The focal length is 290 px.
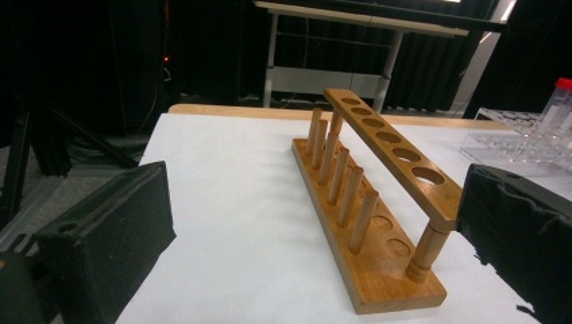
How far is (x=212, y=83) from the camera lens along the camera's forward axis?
181.5 cm

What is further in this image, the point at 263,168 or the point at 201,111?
the point at 201,111

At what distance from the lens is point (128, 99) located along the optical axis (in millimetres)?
1341

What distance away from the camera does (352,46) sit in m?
2.15

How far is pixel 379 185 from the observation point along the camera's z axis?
349 millimetres

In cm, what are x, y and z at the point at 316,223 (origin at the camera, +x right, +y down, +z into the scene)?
(2.9, 5.7, 27.8)

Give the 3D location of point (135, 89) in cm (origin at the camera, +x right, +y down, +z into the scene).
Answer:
(-68.7, -33.3, 133.2)

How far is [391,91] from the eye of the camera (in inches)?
96.06

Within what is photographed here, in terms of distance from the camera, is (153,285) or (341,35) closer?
(153,285)

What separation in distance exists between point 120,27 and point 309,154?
1.21m

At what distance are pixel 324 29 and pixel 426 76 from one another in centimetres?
101.5

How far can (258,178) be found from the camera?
329mm

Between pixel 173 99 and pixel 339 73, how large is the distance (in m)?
1.04

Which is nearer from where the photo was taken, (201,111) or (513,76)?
(201,111)

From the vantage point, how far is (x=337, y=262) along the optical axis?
0.774ft

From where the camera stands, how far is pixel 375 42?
7.067 ft

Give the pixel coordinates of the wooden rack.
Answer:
(377,203)

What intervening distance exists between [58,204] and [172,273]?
1186 mm
